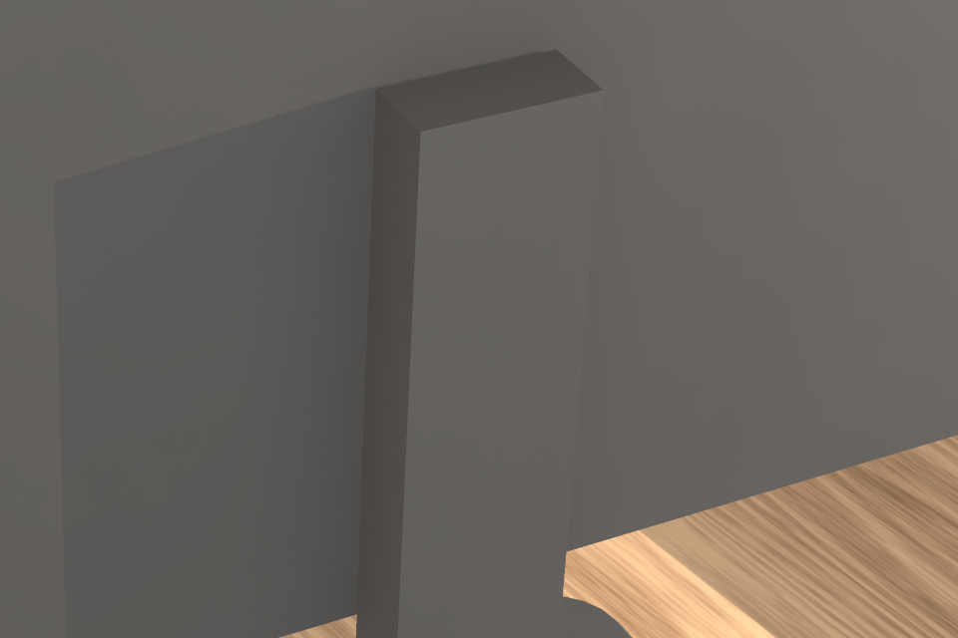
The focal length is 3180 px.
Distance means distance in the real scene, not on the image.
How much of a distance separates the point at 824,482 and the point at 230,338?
381mm

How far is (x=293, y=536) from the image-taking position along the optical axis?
907mm

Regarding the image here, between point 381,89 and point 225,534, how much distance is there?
14.1 centimetres

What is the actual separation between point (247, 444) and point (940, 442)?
40.5 cm

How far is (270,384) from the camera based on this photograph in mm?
874

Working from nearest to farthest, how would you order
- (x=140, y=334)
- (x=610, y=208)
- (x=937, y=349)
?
1. (x=140, y=334)
2. (x=610, y=208)
3. (x=937, y=349)

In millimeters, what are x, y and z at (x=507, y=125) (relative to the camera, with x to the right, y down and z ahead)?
(7, -51, 834)

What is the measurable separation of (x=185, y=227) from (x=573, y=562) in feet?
1.110

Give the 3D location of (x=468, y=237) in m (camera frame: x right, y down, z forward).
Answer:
(-0.003, -0.022, 0.847)

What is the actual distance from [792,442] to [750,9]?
0.531 ft

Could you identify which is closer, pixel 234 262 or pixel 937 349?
pixel 234 262

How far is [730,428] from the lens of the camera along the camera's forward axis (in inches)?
38.38

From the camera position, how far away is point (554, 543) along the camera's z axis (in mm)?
923

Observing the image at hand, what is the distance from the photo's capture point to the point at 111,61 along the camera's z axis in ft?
2.607

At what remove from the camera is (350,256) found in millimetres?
865

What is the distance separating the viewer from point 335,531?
0.915 metres

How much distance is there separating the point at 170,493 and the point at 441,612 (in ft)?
0.298

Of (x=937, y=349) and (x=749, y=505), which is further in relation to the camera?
(x=749, y=505)

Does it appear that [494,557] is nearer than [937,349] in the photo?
Yes

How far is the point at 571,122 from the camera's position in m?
0.844

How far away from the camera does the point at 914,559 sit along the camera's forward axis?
1.144m

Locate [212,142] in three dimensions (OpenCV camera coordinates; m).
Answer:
(-0.069, -0.046, 0.823)

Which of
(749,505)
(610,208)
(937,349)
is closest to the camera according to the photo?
(610,208)
